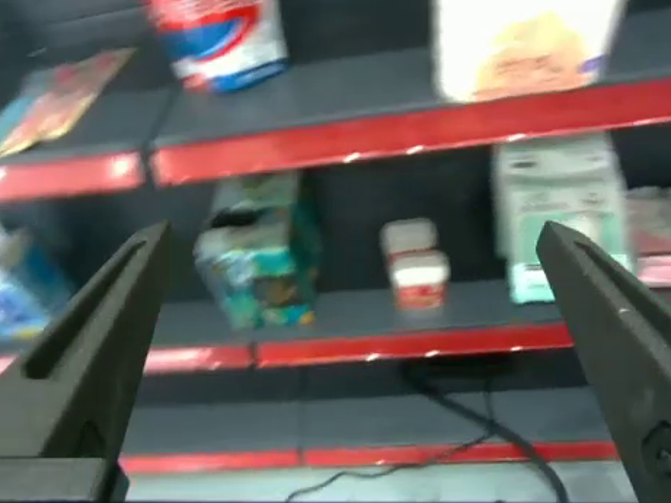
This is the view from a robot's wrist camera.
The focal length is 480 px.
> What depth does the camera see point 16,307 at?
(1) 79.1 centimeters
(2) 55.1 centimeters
(1)
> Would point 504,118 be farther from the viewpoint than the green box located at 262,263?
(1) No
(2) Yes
(1)
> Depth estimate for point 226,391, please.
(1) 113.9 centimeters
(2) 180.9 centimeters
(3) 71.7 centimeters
(1)
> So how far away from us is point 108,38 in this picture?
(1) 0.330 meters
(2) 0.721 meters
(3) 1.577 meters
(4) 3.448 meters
(2)
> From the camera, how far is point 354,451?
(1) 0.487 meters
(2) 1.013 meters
(2)
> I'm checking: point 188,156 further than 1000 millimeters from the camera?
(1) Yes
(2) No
(2)
